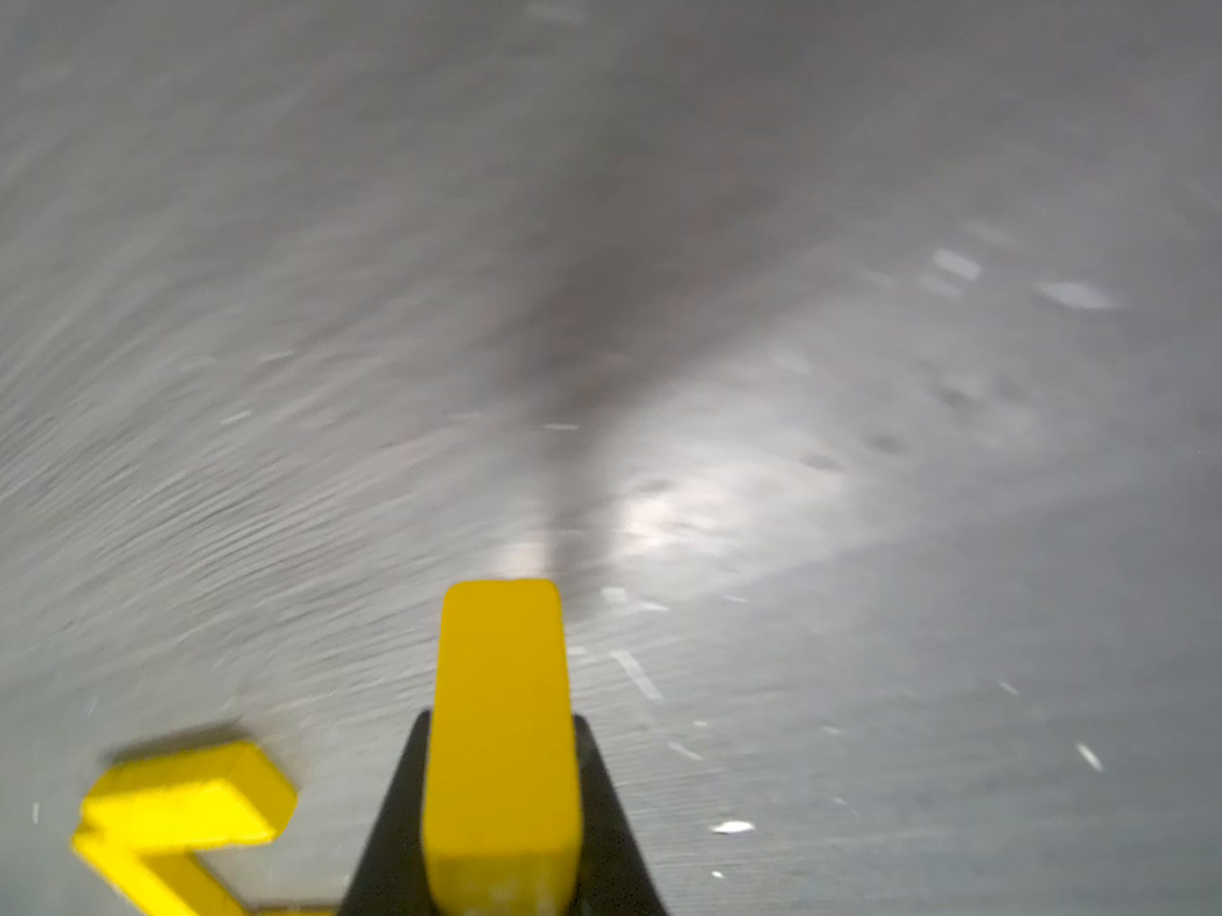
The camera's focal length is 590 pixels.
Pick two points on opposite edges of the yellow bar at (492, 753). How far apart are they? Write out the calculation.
Actual size ~ 1.8 cm
Opposite edges: (428, 753), (574, 753)
Size in the image = 574 - 428 = 146 px
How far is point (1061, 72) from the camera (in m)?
0.08
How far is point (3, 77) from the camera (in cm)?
11.5
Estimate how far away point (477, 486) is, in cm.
13.0
